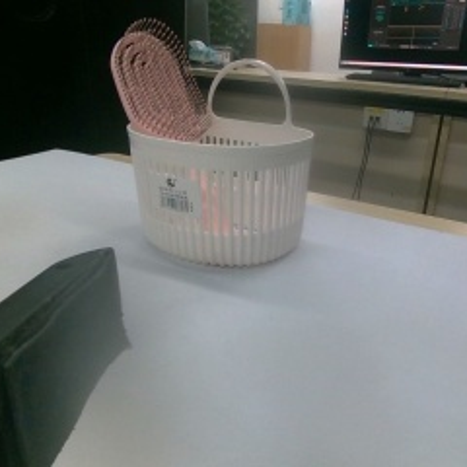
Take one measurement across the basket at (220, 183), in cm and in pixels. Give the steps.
Actual span ≈ 14.1 cm
Opposite edges: (137, 178), (310, 153)
Span in pixels = √((310 - 137)² + (178 - 153)²) = 175 px
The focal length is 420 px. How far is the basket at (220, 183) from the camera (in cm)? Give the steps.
Distance = focal length × actual span / span in pixels = 420 × 14.1 / 175 = 33.8 cm
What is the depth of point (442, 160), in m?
1.467
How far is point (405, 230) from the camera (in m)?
0.432
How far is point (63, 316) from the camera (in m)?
0.068
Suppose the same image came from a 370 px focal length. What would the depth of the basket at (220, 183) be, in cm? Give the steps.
Distance = focal length × actual span / span in pixels = 370 × 14.1 / 175 = 29.8 cm
